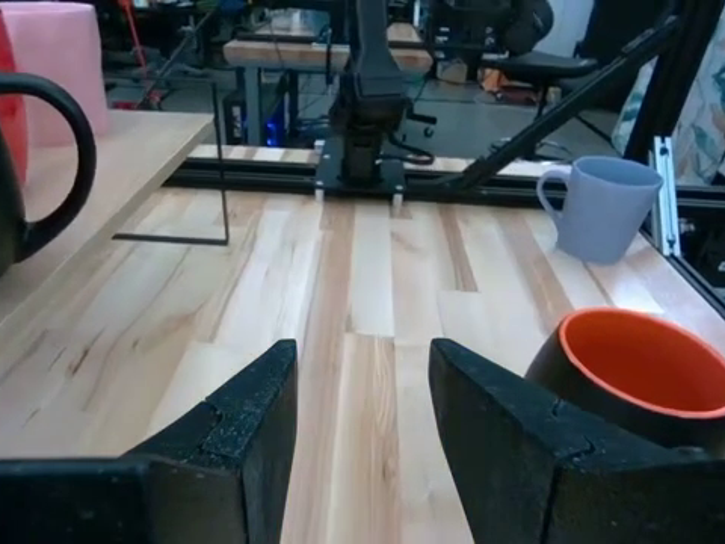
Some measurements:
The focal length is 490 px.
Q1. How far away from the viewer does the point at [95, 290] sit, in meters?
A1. ~0.45 metres.

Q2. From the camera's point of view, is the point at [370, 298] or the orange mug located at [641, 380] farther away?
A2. The point at [370, 298].

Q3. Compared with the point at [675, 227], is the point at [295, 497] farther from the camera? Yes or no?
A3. No.

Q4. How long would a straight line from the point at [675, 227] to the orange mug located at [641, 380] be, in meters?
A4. ~0.39 metres.

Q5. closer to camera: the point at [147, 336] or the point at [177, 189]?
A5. The point at [147, 336].

